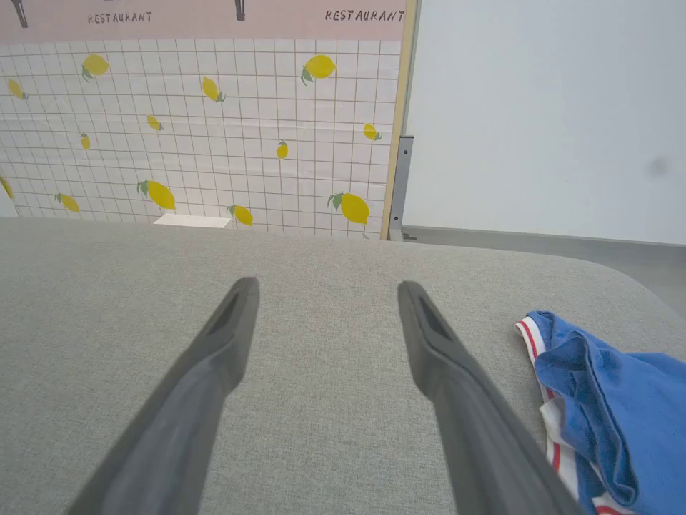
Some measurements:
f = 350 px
What's the depth of point 333,48 in this frame? Round it. Use a full sentence.
The distance from the camera to point 333,48 comes out to 75 cm.
Measure point 159,278 to point 30,163, straight line. Round it. Tell me briefly.
The distance of point 159,278 from point 30,163 is about 97 cm.
Report the depth value at point 30,163. Round it. Use a full sentence.
Seen from the camera, point 30,163 lies at a depth of 94 cm.
Which one's nearer, point 497,101 or point 367,457? Use a full sentence.
Between point 367,457 and point 497,101, the nearer to the camera turns out to be point 367,457.
